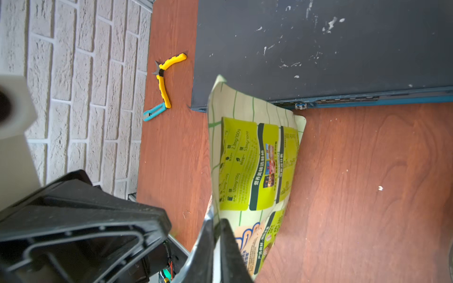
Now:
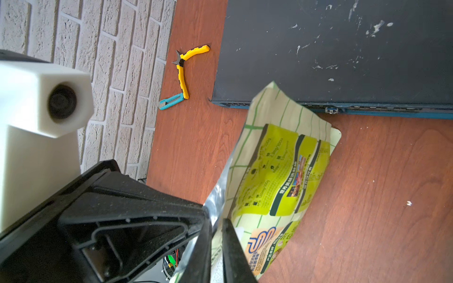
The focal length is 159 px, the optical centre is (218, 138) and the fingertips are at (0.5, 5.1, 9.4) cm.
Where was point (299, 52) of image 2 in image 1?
[266, 53]
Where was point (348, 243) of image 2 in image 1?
[331, 235]
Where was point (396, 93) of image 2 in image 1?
[354, 83]
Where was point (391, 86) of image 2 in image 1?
[349, 78]
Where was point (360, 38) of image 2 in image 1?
[317, 35]
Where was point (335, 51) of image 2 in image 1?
[297, 49]
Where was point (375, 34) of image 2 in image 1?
[331, 30]
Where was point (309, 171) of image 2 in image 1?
[281, 158]
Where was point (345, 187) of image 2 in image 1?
[323, 179]
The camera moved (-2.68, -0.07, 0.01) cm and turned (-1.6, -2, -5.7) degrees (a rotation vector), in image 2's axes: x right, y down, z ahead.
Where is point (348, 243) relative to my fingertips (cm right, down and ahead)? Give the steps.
Same point in image 1: (331, 235)
Lens distortion: small
With the camera's turn undone = (331, 235) rotated by (1.6, 2, 5.7) degrees = (327, 242)
Shift in x = 327 − 348 = -21 px
Pixels from centre = 327 − 218 = 109 px
Depth = (focal length × move right − pixels from centre × move ahead) / shift = (159 × (-2.68) − 109 × 0.01) / (-21) = (-426.12 − 1.09) / (-21) = -427.21 / (-21) = 20.3 cm
Right of the camera ≈ 16.7 cm
Down from the camera ≈ 12.5 cm
From the fingertips = (right, down, depth) − fingertips = (16.7, 12.5, 20.3) − (0.5, 5.1, 9.4) = (16.2, 7.4, 10.9) cm
Would the fingertips close on that exact spot? no
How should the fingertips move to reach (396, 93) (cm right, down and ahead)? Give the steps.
Same point in image 1: (354, 83)
Lens distortion: small
With the camera's turn undone = (354, 83) rotated by (1.6, 2, 5.7) degrees = (371, 91)
Shift in x = 371 − 396 = -25 px
Pixels from centre = 371 − 218 = 153 px
Depth = (focal length × move right − pixels from centre × move ahead) / shift = (159 × (-2.68) − 153 × 0.01) / (-25) = (-426.12 − 1.53) / (-25) = -427.65 / (-25) = 17.1 cm
Right of the camera ≈ 19.2 cm
Down from the camera ≈ -4.6 cm
From the fingertips = (right, down, depth) − fingertips = (19.2, -4.6, 17.1) − (0.5, 5.1, 9.4) = (18.7, -9.7, 7.7) cm
Would the fingertips close on that exact spot? no
